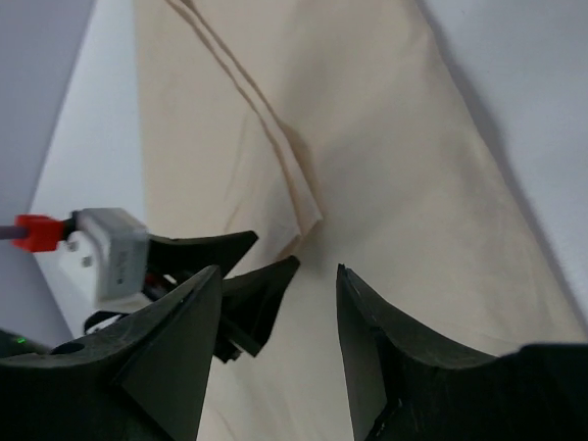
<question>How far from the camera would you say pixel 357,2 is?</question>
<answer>It's 30.7 centimeters away.</answer>
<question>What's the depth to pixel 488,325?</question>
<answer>The camera is 29.8 centimeters from pixel 488,325.</answer>
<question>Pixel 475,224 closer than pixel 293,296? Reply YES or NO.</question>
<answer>YES</answer>
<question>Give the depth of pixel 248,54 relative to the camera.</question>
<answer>Its depth is about 38.6 centimeters.</answer>
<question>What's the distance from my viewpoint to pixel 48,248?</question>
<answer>I'd say 22.3 centimeters.</answer>
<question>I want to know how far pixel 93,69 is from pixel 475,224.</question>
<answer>Just about 54.7 centimeters.</answer>
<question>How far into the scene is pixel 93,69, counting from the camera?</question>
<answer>About 56.9 centimeters.</answer>
